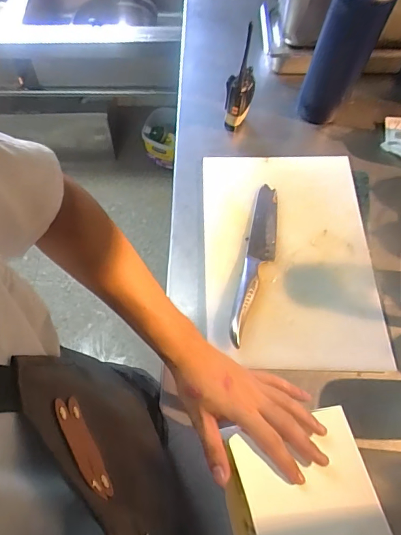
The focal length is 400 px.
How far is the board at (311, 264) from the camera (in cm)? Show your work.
Opposite edges: (299, 156), (299, 370)
Physical size ≈ 34.6 cm
Apparent size = 370 − 156 = 214 px
Depth = focal length × physical size ÷ apparent size = 400 × 34.6 ÷ 214 = 64.7 cm
